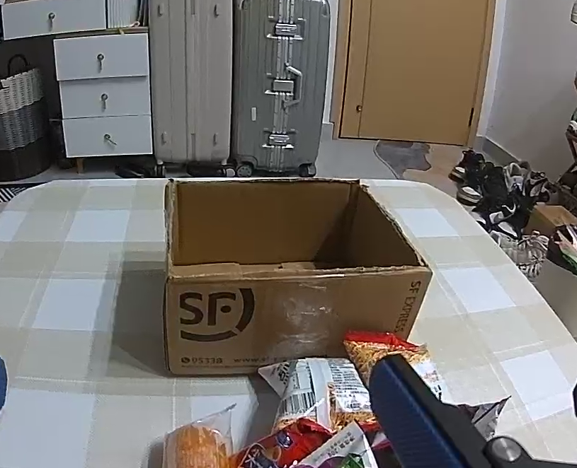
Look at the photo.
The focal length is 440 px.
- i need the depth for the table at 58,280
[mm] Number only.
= 483
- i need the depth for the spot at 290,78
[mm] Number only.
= 1770
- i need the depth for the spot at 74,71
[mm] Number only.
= 1589
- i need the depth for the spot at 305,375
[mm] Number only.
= 351
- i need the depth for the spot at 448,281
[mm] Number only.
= 593
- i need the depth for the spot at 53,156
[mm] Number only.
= 1917
